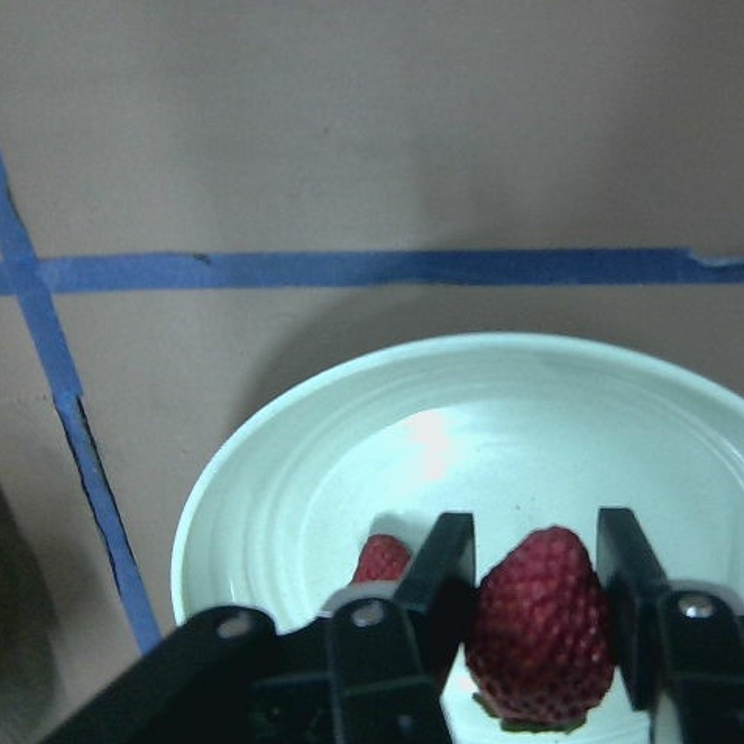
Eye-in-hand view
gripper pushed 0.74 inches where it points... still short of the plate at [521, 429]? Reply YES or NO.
YES
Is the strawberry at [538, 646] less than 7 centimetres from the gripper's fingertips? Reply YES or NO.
YES
